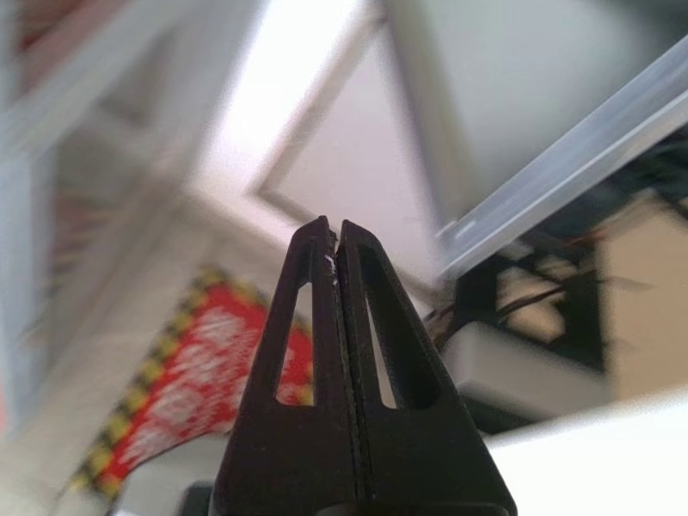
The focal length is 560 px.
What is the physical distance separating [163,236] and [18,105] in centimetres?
115.2

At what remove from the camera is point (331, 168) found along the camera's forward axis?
125.9 cm

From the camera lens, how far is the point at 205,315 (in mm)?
1400

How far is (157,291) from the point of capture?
137.1 centimetres

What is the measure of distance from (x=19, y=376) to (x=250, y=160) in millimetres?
745

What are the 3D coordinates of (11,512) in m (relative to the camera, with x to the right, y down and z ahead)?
(-0.631, 0.486, 1.000)

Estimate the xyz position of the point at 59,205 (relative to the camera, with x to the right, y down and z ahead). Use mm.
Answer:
(-258, -48, 488)

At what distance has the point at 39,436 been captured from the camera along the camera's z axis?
1.088 meters

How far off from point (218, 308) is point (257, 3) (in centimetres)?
77.9

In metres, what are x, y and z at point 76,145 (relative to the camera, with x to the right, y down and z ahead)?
(-0.226, -0.095, 0.455)

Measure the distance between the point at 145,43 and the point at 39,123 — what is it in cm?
17.0

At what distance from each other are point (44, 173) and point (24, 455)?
2.954 feet

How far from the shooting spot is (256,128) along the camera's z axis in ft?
3.780

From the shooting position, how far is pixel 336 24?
3.118 feet

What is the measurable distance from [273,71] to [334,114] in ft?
0.525

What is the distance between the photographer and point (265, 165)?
1.252m

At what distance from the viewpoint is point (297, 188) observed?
1307mm

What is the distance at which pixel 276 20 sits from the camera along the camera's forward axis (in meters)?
0.925
